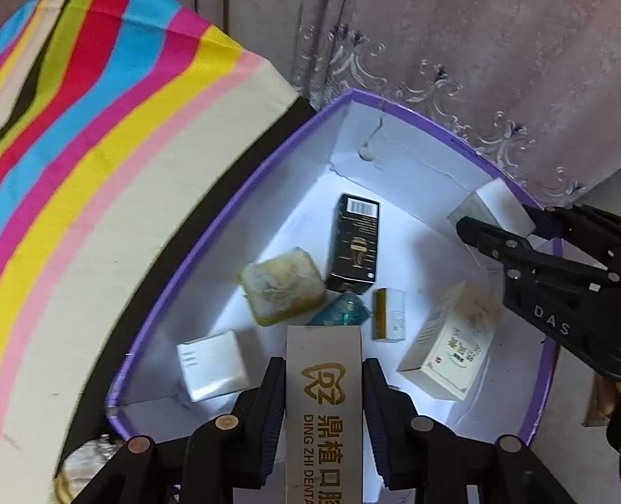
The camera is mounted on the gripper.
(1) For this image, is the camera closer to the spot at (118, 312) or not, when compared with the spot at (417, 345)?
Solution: Yes.
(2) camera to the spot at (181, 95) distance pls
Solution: 22.5 cm.
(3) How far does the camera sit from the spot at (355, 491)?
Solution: 8.0 cm.
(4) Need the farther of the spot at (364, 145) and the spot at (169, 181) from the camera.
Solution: The spot at (364, 145).
